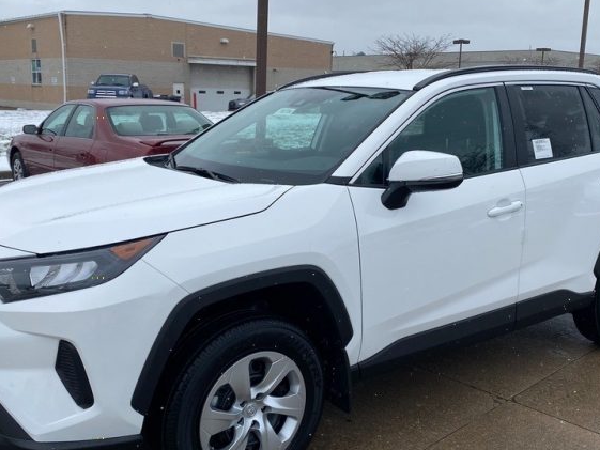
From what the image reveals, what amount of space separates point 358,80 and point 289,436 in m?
1.98

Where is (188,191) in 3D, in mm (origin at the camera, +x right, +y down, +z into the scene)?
(-480, -143, 2793)

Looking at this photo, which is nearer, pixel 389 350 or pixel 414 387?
pixel 389 350

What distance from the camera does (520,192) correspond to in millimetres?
3380

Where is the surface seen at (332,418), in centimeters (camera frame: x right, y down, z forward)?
(17, 101, 338)

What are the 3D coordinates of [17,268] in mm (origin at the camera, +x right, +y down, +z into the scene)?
(-990, 154, 2275)

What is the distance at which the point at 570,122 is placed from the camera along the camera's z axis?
153 inches

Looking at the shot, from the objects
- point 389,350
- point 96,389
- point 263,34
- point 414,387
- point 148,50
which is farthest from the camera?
point 148,50

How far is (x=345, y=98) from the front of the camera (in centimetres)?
347

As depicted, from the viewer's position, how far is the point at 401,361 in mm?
3060

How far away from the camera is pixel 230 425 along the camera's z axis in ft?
8.38

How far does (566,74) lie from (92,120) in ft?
19.5

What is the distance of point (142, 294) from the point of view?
2244mm

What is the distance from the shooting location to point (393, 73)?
3692mm

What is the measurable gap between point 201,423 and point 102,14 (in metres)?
39.2

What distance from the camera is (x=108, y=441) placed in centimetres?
228

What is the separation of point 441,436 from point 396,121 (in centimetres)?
157

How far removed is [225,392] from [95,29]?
39.0 meters

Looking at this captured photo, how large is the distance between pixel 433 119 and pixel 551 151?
0.88m

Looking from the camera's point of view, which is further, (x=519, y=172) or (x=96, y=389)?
(x=519, y=172)

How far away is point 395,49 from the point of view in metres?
35.9

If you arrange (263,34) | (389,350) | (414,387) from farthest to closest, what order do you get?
(263,34), (414,387), (389,350)

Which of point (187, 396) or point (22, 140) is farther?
point (22, 140)
